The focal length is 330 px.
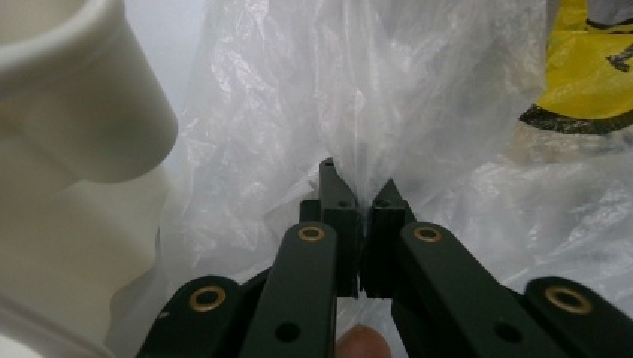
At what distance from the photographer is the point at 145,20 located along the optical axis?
6.31 inches
